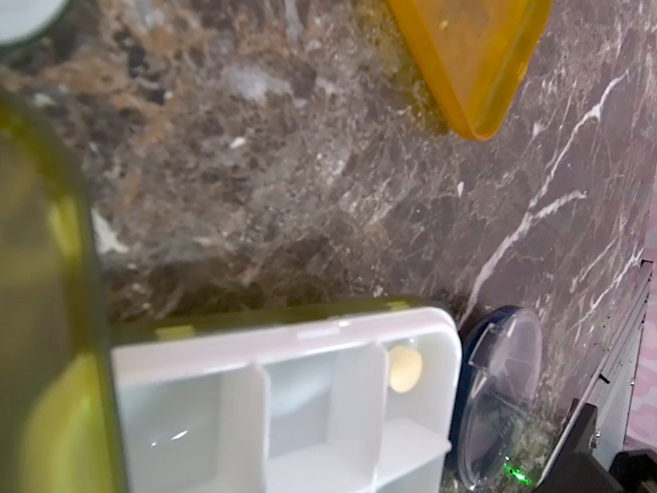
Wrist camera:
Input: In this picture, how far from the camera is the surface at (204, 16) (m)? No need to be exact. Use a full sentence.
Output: Relative to the camera, the surface at (204, 16) sits at a depth of 0.09 metres.
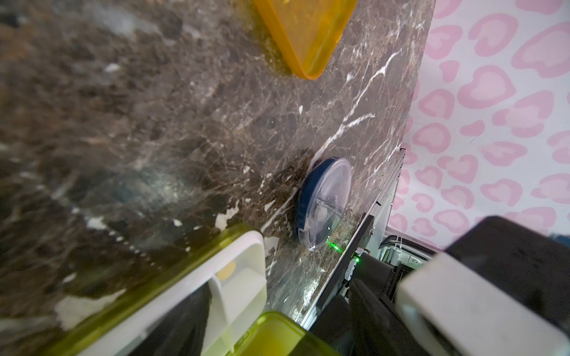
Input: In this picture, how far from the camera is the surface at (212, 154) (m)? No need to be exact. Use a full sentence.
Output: Relative to the camera, the surface at (212, 154) sits at a depth of 0.09 metres.
